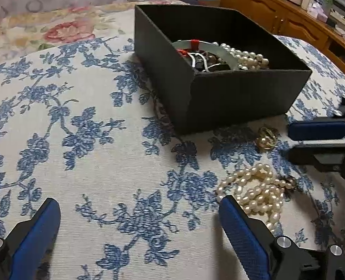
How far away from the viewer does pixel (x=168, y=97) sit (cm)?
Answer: That's 15.6 cm.
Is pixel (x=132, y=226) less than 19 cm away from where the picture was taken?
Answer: yes
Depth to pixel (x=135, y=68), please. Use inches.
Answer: I'd say 7.9 in.
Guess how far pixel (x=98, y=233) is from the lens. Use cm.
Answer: It's 10.6 cm away.
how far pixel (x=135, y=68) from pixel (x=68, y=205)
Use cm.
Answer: I'd say 14.6 cm.
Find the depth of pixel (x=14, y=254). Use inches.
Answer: Somewhere near 2.1 in.
